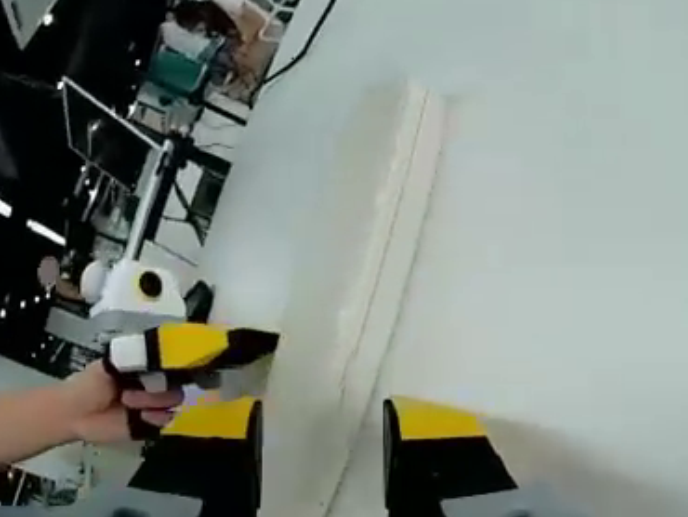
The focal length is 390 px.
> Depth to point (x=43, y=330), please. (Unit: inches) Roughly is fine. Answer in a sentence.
Measured from the camera, point (x=43, y=330) is 141 in away.
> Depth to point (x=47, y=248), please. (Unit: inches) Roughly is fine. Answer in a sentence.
Measured from the camera, point (x=47, y=248) is 145 in away.
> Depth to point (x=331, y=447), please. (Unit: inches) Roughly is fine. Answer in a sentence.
Measured from the camera, point (x=331, y=447) is 7 in away.
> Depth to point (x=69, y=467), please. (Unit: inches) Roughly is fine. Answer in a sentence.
Measured from the camera, point (x=69, y=467) is 104 in away.
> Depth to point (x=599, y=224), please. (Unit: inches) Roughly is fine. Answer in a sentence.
Measured from the camera, point (x=599, y=224) is 4 in away.
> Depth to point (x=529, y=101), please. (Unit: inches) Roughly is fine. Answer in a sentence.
Measured from the camera, point (x=529, y=101) is 6 in away.
